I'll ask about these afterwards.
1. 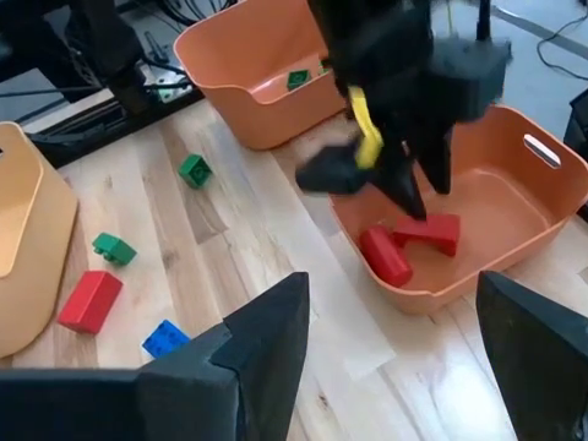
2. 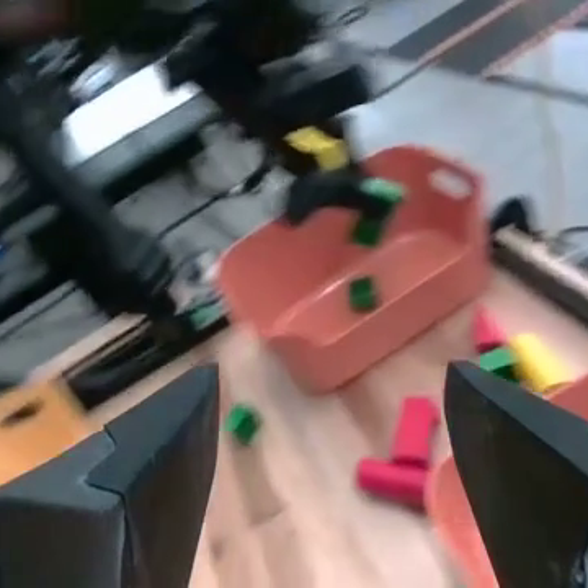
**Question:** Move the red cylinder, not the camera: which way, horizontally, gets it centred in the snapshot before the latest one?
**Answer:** left

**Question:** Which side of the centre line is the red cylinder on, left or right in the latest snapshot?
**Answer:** right

